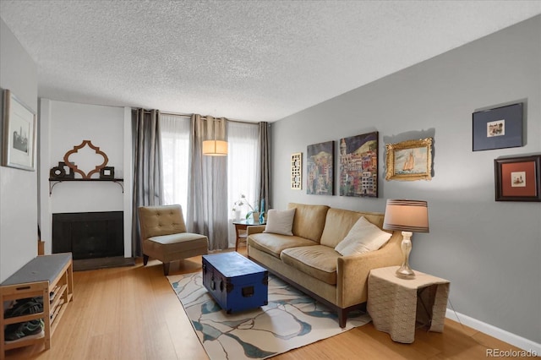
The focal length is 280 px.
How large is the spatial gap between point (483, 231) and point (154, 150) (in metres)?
4.76

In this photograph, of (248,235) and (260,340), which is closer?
(260,340)

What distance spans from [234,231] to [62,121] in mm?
3511

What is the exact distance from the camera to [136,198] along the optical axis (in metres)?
4.91

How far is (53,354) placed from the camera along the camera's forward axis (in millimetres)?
2137

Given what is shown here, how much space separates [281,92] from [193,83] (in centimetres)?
121

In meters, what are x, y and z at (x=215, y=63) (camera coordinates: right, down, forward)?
(-0.59, -1.25, 3.03)

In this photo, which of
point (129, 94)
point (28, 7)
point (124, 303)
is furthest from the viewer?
point (129, 94)

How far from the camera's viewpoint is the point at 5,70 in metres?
2.33

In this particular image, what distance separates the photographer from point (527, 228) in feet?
7.19

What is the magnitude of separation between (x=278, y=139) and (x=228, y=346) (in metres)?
4.20

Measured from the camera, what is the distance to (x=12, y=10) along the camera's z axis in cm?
212

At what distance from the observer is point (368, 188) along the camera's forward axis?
355 centimetres

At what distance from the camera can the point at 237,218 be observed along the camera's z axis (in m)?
5.31

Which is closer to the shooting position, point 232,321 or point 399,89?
point 232,321

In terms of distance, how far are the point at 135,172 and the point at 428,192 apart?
14.7ft

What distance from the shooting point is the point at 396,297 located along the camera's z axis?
2.34m

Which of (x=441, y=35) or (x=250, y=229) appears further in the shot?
(x=250, y=229)

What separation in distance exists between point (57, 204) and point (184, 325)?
3377 mm

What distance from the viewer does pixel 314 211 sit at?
4160 millimetres

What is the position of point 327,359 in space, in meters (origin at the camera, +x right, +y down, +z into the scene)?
(0.43, 1.34, 2.10)

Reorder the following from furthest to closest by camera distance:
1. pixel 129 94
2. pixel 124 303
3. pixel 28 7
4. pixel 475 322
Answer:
pixel 129 94 > pixel 124 303 > pixel 475 322 > pixel 28 7

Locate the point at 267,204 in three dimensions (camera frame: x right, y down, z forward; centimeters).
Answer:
(-6, 51, 593)
